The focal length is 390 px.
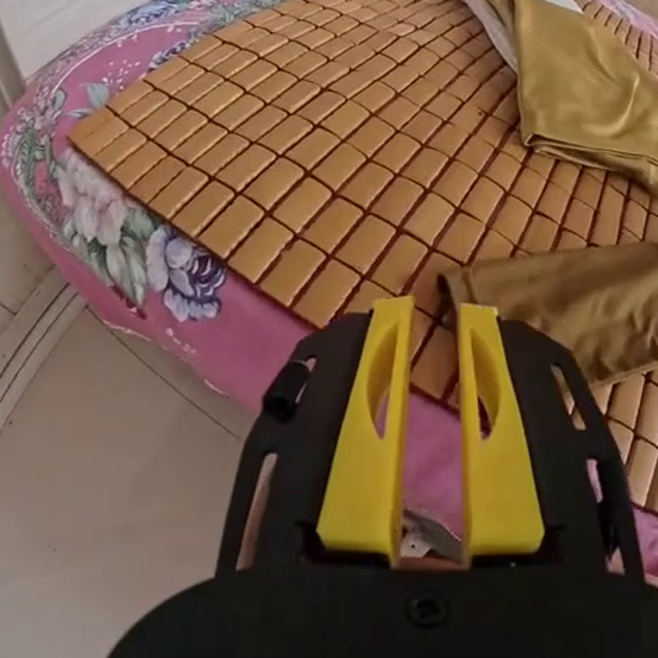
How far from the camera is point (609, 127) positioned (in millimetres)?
245

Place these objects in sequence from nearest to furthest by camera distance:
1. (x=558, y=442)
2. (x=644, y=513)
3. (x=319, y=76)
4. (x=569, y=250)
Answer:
(x=558, y=442), (x=644, y=513), (x=569, y=250), (x=319, y=76)

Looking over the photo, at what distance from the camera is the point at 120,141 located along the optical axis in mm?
242

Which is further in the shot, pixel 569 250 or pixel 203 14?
pixel 203 14

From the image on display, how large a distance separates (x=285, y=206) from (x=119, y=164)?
0.124 meters

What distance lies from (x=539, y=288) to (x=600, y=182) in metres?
0.136

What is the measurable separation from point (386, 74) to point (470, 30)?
0.477 ft

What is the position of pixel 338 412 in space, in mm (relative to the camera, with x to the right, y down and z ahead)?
(2, 18, 85)

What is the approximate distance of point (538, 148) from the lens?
0.805ft

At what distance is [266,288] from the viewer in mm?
207

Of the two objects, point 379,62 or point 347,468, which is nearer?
point 347,468

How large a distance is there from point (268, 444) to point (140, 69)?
1.145 feet

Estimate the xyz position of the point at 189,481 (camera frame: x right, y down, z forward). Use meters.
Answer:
(-0.251, 0.258, 0.652)

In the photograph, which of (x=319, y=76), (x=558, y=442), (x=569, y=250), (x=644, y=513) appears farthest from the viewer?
(x=319, y=76)

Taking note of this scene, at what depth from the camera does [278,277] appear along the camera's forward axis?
209 millimetres

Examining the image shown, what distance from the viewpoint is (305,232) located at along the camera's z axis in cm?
21.8

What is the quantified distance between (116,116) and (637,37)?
0.747m

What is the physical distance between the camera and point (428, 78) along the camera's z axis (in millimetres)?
280

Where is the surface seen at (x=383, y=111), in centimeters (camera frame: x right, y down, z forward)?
(3.2, -15.7, 25.8)

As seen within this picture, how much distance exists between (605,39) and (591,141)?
0.785 ft

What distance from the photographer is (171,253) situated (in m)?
0.223

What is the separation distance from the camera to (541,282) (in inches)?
7.95
